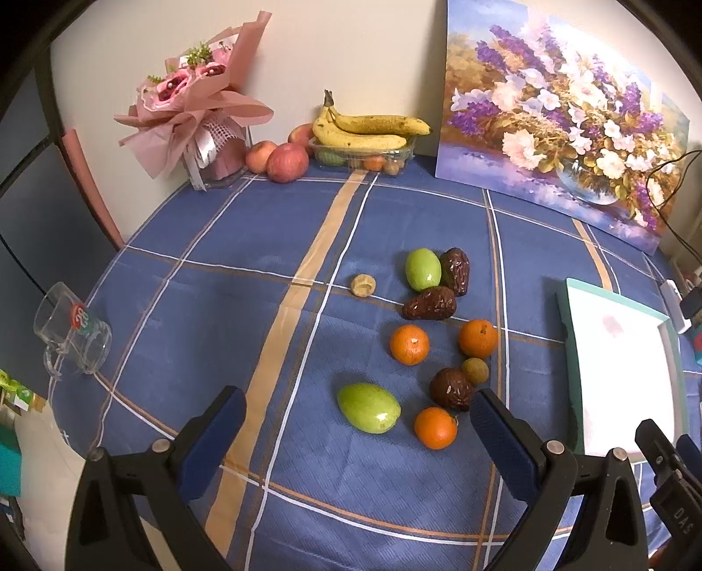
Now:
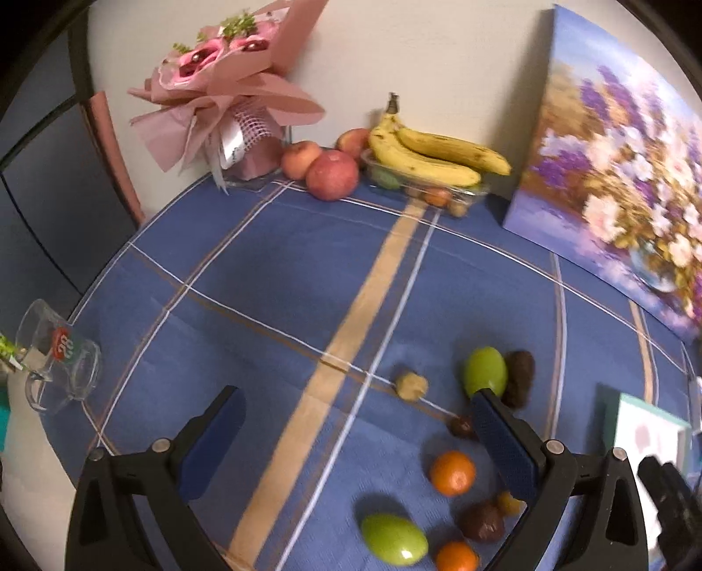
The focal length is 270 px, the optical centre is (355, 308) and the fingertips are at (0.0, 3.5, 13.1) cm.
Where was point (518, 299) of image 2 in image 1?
[450, 222]
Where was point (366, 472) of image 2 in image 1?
[336, 356]
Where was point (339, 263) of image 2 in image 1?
[299, 221]
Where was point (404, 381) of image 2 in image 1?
[356, 280]
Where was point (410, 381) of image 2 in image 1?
[360, 278]
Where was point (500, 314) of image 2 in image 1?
[435, 233]
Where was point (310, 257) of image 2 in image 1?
[277, 221]
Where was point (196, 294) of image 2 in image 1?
[190, 263]
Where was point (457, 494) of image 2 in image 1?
[416, 362]
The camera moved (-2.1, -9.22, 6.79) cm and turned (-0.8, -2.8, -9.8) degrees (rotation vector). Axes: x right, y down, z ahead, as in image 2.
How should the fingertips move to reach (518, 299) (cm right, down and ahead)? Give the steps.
Same point in image 1: (450, 222)
Lens distortion: too large to triangulate
Estimated depth ≈ 28.1 cm
Right of the camera ≈ 19.6 cm
Down from the camera ≈ -1.1 cm
Offset = (right, down, depth) − fingertips = (19.6, -1.1, 28.1) − (0.0, 3.5, 13.1) = (19.6, -4.6, 15.0) cm
Between the fingers? no
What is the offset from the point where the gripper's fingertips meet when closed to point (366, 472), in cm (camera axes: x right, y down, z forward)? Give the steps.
Same point in image 1: (336, 356)
Lens distortion: too large to triangulate
Estimated depth ≈ 18.7 cm
Right of the camera ≈ 0.9 cm
Down from the camera ≈ 13.1 cm
Offset = (right, down, depth) − fingertips = (0.9, 13.1, 18.7) − (0.0, 3.5, 13.1) = (0.9, 9.6, 5.6) cm
Between the fingers? no
